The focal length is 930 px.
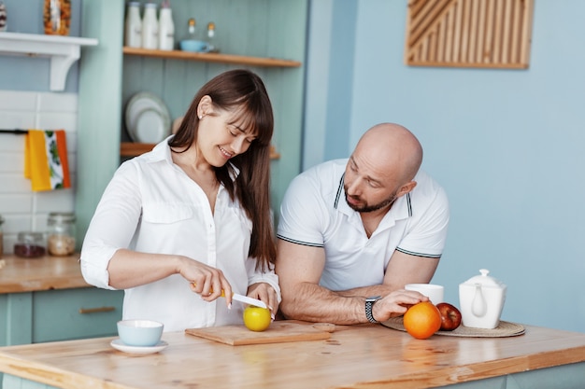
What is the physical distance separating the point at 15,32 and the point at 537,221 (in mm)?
2422

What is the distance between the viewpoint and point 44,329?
355 centimetres

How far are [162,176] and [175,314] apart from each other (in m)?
0.38

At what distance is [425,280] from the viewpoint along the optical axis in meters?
2.96

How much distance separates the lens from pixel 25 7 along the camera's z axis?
401 cm

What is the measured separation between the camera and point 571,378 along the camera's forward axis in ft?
8.49

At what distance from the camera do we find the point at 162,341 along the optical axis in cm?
222

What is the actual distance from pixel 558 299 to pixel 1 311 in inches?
91.3

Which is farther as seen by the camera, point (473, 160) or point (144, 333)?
point (473, 160)

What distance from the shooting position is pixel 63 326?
3.61 m

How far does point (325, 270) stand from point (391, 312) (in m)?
0.42

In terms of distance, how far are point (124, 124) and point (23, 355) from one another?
242 centimetres

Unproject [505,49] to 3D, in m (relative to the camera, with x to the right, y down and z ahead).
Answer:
(0.97, -0.66, 4.25)

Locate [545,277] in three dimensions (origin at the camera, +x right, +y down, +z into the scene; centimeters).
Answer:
(111, 37, 411)

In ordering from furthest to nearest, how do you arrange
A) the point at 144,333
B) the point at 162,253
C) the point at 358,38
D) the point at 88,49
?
the point at 358,38 → the point at 88,49 → the point at 162,253 → the point at 144,333

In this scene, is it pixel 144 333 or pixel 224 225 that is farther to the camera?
pixel 224 225

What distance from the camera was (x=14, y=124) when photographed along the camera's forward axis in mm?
4047

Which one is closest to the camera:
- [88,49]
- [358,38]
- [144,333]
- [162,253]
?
[144,333]

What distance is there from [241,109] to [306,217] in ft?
1.54

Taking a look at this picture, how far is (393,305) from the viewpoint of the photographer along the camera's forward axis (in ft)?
8.50

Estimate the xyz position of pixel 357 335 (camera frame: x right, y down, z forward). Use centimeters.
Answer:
(18, 39, 256)

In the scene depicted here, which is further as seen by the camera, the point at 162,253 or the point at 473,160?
the point at 473,160

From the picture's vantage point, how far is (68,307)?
3607 millimetres
